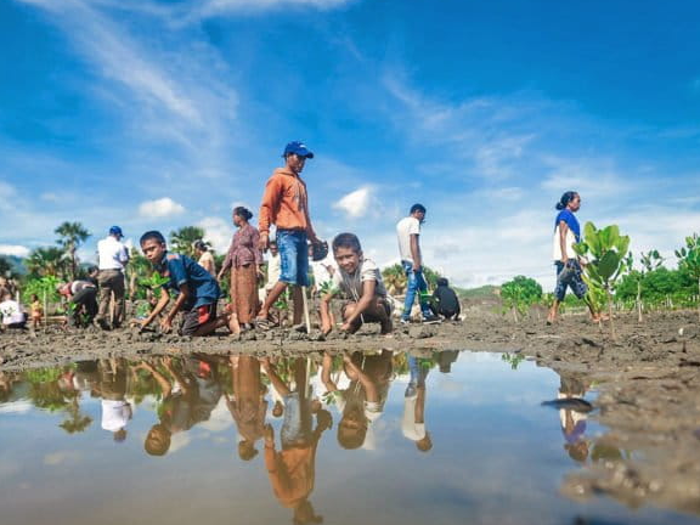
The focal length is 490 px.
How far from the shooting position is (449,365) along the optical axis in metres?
3.58

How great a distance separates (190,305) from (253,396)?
4.15 m

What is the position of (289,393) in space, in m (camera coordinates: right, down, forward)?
(-0.32, 0.69, 2.58)

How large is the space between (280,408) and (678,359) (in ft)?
7.58

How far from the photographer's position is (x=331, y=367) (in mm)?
3520

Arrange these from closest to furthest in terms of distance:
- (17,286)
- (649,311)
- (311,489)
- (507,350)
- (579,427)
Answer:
(311,489)
(579,427)
(507,350)
(649,311)
(17,286)

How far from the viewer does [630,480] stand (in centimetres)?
117

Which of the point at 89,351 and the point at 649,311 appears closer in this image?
the point at 89,351

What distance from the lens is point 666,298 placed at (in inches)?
858

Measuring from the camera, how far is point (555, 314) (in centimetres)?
771

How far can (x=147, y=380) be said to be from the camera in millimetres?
3093

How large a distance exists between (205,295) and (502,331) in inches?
147

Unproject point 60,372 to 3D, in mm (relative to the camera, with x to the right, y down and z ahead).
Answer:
(-2273, 865, 3676)

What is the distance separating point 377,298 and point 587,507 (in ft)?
15.4

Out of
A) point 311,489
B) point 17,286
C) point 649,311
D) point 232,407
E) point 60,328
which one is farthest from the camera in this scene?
point 17,286

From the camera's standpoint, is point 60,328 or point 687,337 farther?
point 60,328

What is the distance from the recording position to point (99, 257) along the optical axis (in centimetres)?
836

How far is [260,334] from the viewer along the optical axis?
19.1ft

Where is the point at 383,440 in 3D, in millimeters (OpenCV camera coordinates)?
(104, 580, 1624)

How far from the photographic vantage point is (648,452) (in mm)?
1341

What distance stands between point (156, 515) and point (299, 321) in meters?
5.46

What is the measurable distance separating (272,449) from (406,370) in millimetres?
1889

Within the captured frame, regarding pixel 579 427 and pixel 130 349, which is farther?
pixel 130 349
